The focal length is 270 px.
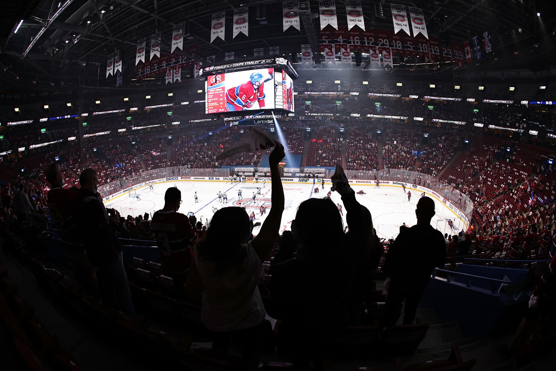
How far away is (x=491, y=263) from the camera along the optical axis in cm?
728

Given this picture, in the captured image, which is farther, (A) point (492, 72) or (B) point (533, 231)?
(A) point (492, 72)

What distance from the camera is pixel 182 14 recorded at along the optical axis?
801 inches

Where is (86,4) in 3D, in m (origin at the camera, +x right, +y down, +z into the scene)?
(-12.44, -11.77, 17.38)

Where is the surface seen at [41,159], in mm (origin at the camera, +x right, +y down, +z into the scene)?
(-31278, -3407, 35375)

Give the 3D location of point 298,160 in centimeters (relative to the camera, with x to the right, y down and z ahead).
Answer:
(309, -380, 4097)

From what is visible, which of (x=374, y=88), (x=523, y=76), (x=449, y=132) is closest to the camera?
(x=523, y=76)

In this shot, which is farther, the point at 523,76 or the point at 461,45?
the point at 523,76

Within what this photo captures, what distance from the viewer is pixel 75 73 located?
4003 cm

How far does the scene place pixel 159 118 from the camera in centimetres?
5328

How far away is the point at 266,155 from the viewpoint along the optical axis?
4094cm

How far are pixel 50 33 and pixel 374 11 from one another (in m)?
24.8

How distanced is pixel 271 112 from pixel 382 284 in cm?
2097

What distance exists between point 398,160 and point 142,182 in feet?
112

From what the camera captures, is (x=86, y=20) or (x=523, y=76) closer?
(x=86, y=20)

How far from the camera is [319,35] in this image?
19547mm

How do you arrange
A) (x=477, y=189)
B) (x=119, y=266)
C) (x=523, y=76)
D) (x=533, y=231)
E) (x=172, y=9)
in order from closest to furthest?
1. (x=119, y=266)
2. (x=533, y=231)
3. (x=172, y=9)
4. (x=477, y=189)
5. (x=523, y=76)

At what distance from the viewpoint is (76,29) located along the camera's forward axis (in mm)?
18453

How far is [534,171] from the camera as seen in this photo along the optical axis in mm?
22375

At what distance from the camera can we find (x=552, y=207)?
1494 centimetres

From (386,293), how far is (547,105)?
3739 cm

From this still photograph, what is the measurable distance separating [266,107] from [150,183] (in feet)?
66.8

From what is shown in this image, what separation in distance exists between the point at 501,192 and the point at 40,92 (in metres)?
58.2
